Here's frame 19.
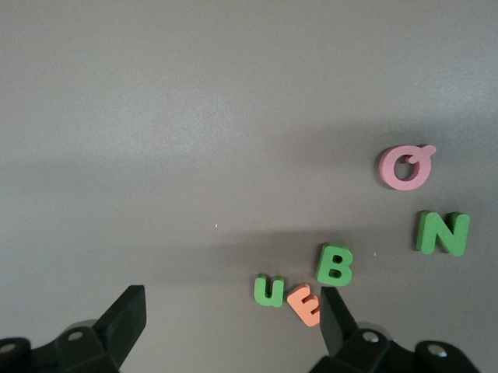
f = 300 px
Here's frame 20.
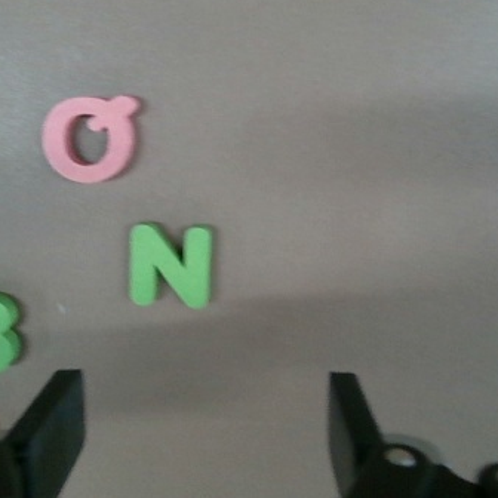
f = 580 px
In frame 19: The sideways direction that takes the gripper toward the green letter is right.
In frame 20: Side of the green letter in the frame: left.
